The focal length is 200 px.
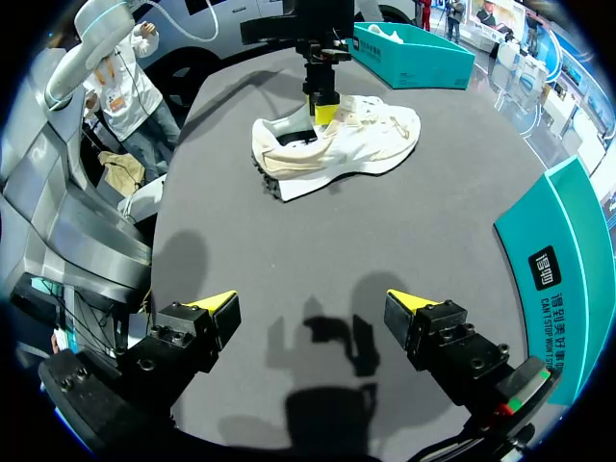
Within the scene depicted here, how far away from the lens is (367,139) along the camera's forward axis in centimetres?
26.5

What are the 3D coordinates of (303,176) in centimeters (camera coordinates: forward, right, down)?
(28.7, -1.2, -6.4)

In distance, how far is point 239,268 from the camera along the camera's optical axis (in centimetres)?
27.6

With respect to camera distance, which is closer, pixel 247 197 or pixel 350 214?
pixel 350 214

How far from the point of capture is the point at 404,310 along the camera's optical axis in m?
0.086

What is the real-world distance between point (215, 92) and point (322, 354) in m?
0.825

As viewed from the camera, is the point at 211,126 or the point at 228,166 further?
the point at 211,126

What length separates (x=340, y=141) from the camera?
0.829 ft

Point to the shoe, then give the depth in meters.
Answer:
[337, 144], 0.253 meters

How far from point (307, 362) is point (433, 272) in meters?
0.198

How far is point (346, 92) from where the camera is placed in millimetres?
435

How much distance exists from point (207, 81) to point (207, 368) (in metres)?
1.045

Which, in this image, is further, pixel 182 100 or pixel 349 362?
pixel 182 100

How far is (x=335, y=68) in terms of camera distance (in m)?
0.518

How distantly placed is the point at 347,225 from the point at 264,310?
0.531ft

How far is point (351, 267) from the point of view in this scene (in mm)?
255

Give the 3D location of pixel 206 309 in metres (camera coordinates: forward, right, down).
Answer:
(0.077, -0.048, 0.040)

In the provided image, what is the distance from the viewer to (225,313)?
0.087 metres
